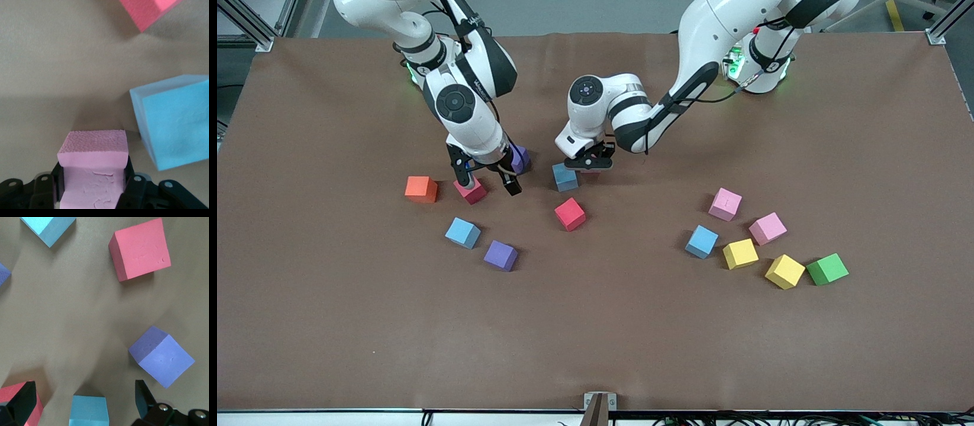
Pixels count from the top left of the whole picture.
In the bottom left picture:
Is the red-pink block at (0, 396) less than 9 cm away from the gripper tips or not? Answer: Nope
